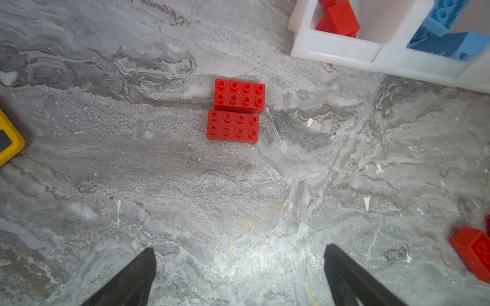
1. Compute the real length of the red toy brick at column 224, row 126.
2.5 inches.
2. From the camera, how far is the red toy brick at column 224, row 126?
8.4 inches.
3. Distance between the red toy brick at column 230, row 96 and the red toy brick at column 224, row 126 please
1.4 inches.
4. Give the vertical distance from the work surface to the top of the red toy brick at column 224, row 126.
0.9 inches.
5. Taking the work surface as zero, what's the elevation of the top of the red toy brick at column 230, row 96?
0.9 inches.
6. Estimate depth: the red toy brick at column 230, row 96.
8.3 inches.
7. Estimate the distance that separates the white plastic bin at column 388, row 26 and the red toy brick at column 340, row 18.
2.2 inches.
